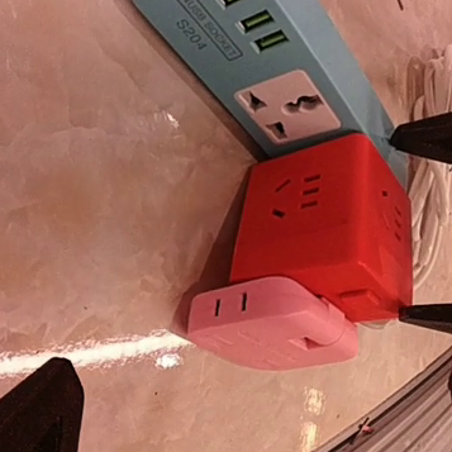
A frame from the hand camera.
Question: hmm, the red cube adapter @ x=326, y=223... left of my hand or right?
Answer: right

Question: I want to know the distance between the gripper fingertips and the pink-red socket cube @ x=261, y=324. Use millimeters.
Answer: 62 millimeters

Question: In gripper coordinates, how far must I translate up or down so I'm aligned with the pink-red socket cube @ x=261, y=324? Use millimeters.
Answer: 35 millimeters down

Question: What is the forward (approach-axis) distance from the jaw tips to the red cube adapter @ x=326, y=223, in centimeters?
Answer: 7.3 centimeters

